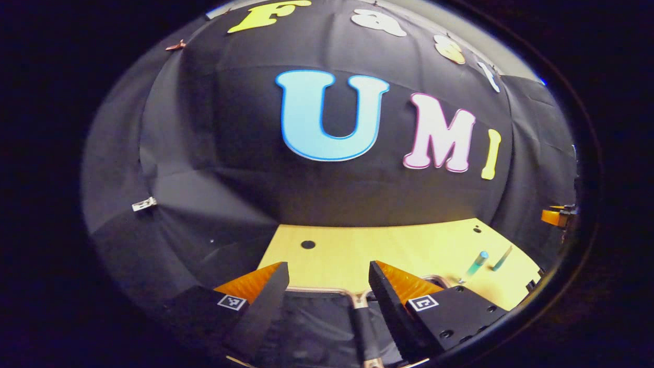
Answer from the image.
Q: What depth would a depth sensor at the camera report for the wooden table at pixel <393, 248>? Round it. Write numbers in words.
A: fifty-four centimetres
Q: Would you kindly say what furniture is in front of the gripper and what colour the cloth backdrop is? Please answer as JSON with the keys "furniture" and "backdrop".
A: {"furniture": "table", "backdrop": "black"}
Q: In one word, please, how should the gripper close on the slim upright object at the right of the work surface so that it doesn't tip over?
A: Gently
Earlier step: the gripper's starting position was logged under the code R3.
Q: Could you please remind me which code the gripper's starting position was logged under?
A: The code R3
Q: how much deeper in the frame is the surface at <404, 223> than the surface at <255, 260>
Round it. Write numbers in words.
A: ten centimetres
Q: What is the true 3D distance from the wooden table at pixel <393, 248> to the surface at <214, 148>? Round it. Write numbers in words.
A: seventy-five centimetres
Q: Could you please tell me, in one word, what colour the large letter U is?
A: Blue
